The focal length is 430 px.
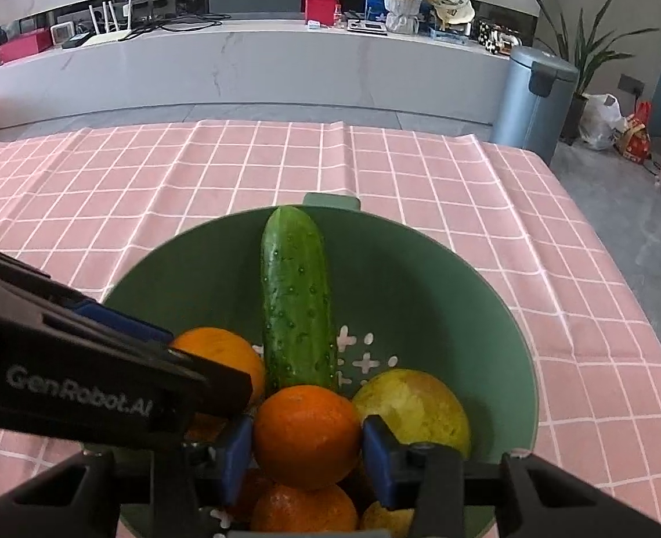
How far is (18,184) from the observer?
0.415m

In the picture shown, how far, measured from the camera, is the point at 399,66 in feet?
4.938

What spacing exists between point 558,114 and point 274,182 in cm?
125.5

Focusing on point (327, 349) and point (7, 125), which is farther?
point (7, 125)

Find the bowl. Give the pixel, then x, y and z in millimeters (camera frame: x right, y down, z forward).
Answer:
(432, 302), at (55, 17, 233)

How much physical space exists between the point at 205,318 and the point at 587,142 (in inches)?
78.00

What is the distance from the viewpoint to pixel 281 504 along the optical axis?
0.149 metres

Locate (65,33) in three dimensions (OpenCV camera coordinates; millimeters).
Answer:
(-1190, -1139, 1527)

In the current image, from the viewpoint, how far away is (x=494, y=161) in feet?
1.598

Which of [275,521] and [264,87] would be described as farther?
[264,87]

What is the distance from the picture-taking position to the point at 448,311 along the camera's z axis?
22.6cm

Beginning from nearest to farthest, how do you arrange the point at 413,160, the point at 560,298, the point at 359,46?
the point at 560,298
the point at 413,160
the point at 359,46

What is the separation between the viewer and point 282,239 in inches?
8.61

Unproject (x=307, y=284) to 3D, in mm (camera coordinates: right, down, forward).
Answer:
(-11, 7, 212)

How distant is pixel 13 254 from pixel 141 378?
0.341 meters

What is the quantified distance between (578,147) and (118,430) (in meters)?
2.019

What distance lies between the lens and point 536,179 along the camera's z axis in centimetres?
47.4

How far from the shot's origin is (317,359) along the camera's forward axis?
199 millimetres
